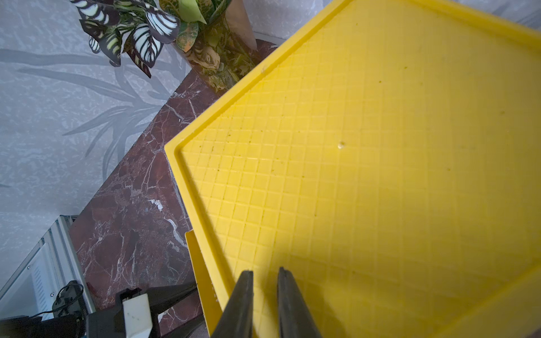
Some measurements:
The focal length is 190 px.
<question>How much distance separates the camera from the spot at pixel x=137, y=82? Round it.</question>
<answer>About 55 centimeters</answer>
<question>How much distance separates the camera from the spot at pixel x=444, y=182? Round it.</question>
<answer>About 10 centimeters</answer>
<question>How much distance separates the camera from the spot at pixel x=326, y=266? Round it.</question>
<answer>About 10 centimeters</answer>
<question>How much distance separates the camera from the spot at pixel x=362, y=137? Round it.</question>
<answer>About 12 centimeters</answer>
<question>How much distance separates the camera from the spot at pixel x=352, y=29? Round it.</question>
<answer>About 14 centimeters</answer>
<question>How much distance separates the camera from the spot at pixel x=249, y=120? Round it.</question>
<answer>About 15 centimeters</answer>
